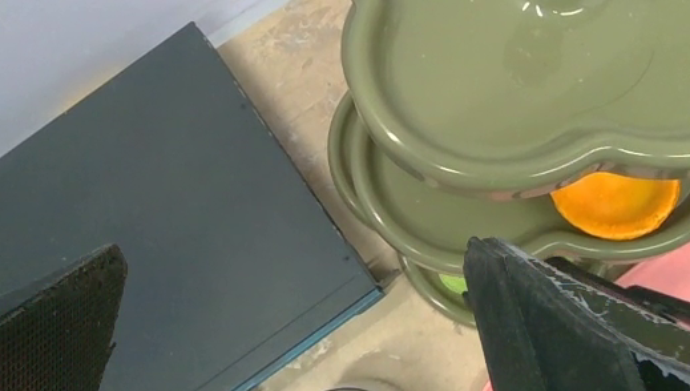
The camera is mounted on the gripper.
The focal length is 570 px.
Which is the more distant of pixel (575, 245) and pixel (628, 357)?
pixel (575, 245)

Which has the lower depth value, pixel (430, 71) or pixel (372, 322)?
pixel (430, 71)

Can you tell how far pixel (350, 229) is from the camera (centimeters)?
47.5

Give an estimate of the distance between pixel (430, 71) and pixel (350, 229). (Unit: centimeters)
25.2

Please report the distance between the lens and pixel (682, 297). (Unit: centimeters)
42.7

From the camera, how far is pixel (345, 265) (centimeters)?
43.0

